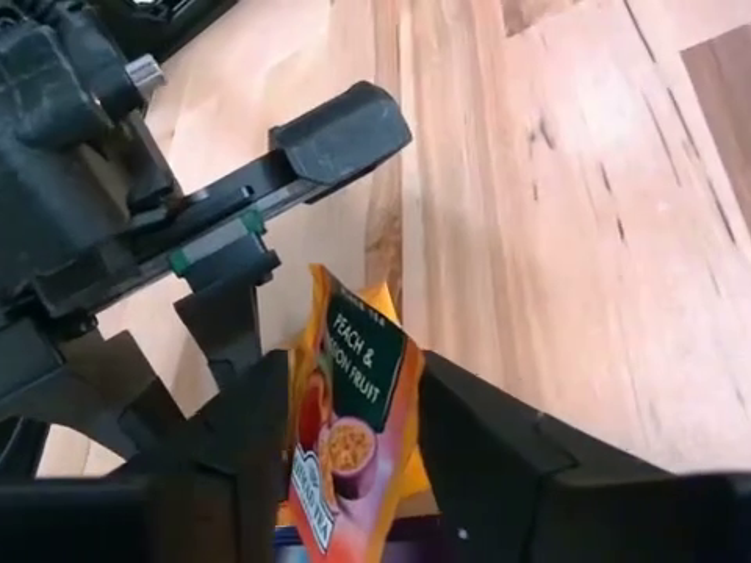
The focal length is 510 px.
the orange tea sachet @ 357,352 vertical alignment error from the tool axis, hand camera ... Up by 0.7 cm
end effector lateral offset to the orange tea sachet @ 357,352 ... Left by 0.1 cm
